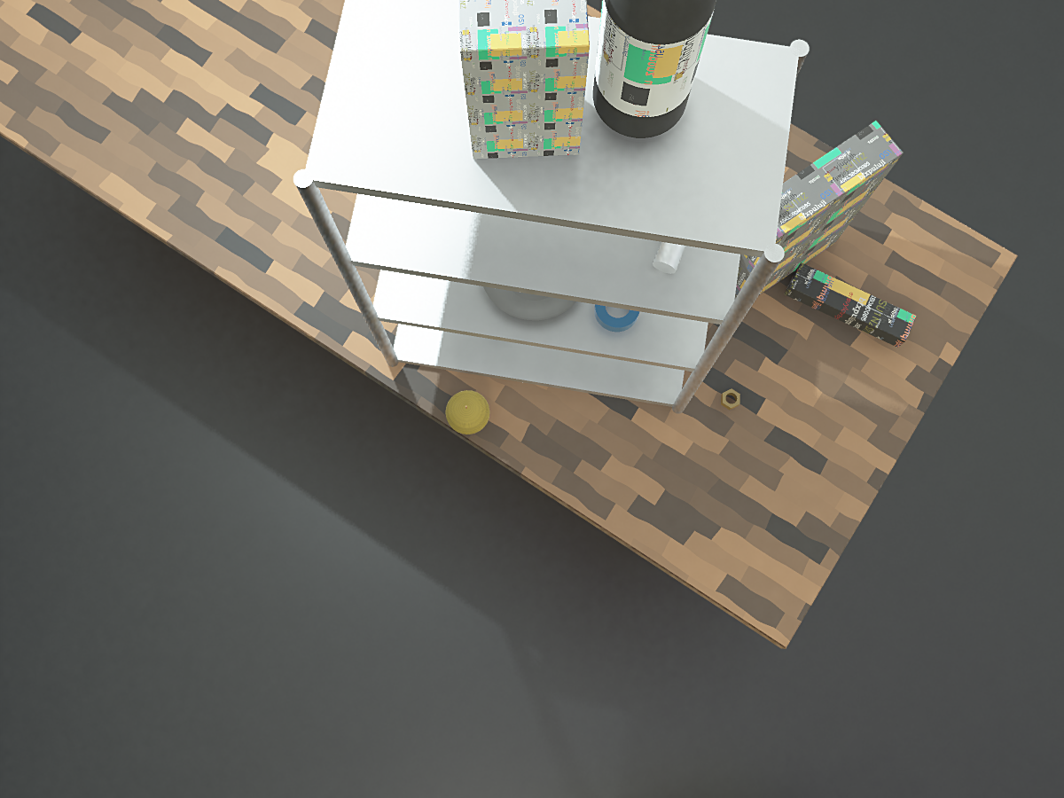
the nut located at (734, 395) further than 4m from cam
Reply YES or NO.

NO

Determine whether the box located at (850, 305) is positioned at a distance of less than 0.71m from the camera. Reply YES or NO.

NO

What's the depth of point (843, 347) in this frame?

About 1.58m from the camera.

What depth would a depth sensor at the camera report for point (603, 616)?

Somewhere near 2.11m.

